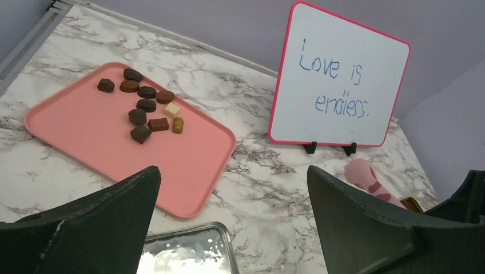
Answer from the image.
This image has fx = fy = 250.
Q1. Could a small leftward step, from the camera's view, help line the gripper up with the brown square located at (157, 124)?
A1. yes

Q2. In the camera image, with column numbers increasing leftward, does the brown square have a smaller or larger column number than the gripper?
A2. larger

